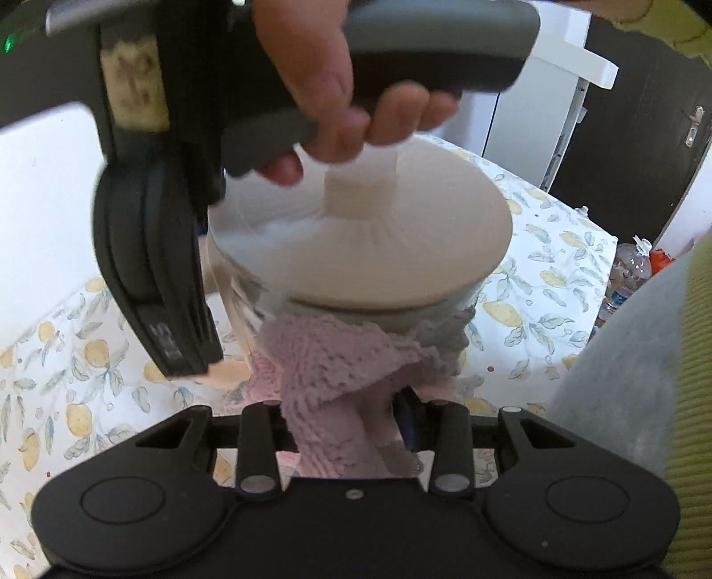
farthest of the point at column 248, row 93 and the point at column 514, row 372 ... The point at column 514, row 372.
the point at column 378, row 434 depth (from camera) ... 4.3 in.
depth diff the point at column 108, row 300 - the point at column 353, row 147 ... 8.5 in.
line length the point at column 324, row 456 to the point at column 514, row 372 ... 10.1 in.
